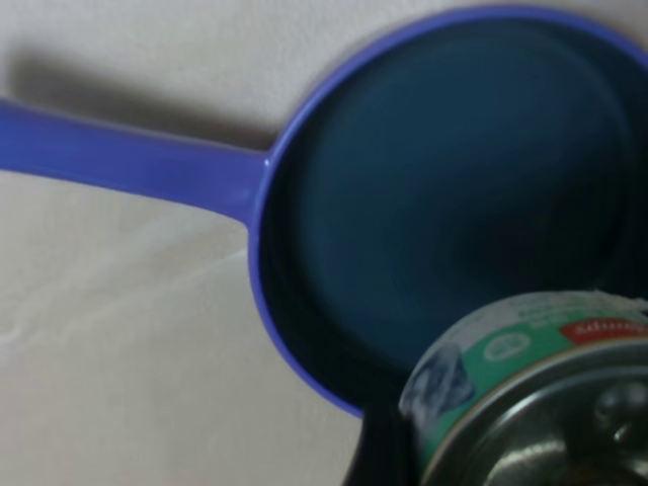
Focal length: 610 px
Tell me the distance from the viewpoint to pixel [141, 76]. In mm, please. Approximately 202 millimeters.
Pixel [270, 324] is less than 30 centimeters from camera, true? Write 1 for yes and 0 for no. 1
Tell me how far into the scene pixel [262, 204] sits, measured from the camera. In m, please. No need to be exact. 0.18 meters.
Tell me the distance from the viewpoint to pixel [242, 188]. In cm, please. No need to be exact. Approximately 18 centimeters.
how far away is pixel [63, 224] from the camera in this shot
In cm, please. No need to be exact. Approximately 22 centimeters.
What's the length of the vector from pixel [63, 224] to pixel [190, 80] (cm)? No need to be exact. Around 7 centimeters.
